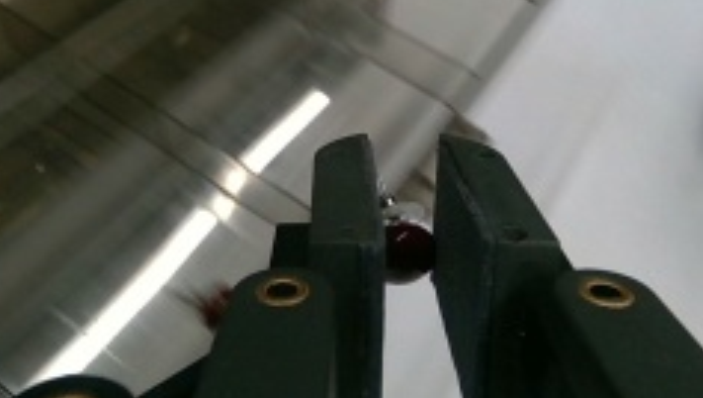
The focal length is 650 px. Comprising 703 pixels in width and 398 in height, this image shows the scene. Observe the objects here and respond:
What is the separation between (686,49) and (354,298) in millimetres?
339

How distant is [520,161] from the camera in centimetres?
29.2

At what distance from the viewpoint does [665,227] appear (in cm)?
27.9

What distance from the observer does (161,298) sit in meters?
0.238

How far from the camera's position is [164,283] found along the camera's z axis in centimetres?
24.0

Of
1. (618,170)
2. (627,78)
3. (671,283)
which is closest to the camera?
(671,283)

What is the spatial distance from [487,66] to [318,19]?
75 mm

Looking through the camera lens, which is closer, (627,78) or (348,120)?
(348,120)

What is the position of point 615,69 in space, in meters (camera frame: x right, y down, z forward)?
(0.138, -0.068, 0.333)

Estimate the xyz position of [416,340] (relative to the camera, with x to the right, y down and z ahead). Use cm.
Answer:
(2.4, 5.1, 24.0)

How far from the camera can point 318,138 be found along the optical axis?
0.949 ft

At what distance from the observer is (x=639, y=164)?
29.7 cm

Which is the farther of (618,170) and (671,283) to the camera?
(618,170)

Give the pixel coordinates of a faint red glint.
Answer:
(215, 307)

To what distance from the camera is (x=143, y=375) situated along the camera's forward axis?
222mm

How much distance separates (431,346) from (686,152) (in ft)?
0.537

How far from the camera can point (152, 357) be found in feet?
0.740

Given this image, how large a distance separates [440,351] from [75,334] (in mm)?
129
